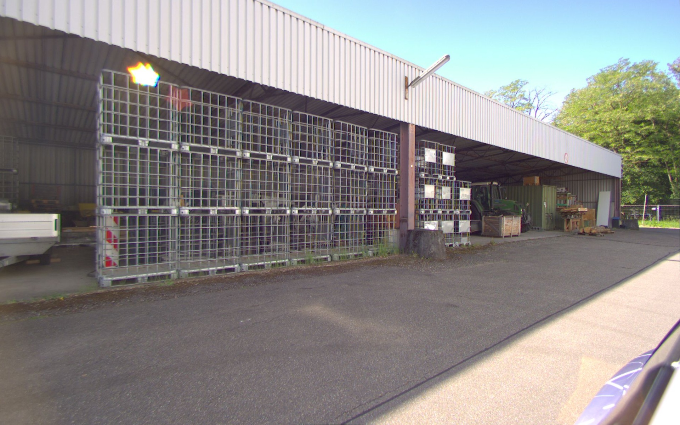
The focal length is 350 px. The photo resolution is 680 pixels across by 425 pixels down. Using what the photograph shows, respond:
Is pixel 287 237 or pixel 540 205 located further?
pixel 540 205

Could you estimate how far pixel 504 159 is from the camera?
2709cm

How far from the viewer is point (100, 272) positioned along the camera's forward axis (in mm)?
5982

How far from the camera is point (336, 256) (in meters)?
8.89

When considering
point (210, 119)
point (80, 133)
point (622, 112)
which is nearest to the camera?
point (210, 119)

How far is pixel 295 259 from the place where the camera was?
8.04 metres

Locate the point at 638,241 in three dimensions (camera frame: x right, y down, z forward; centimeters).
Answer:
(1345, 141, 1562)

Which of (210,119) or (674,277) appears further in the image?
(674,277)

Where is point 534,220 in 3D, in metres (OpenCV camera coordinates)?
(11.55, 0.69, 20.42)

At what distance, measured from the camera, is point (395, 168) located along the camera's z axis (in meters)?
12.7

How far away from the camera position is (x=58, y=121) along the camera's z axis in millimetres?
13958

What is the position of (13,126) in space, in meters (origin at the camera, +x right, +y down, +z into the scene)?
(-13.16, -3.22, 14.39)

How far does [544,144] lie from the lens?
1734cm

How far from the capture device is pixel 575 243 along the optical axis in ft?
47.2

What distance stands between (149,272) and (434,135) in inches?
645

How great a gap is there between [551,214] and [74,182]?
2751cm

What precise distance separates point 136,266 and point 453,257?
25.8 ft

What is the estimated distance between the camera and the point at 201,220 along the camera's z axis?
796 centimetres

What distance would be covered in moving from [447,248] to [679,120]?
169ft

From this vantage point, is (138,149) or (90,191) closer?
(138,149)

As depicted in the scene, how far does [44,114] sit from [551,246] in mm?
19737

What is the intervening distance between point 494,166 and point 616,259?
21.9 m

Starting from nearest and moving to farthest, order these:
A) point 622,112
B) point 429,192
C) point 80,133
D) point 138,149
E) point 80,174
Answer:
point 138,149 → point 429,192 → point 80,133 → point 80,174 → point 622,112
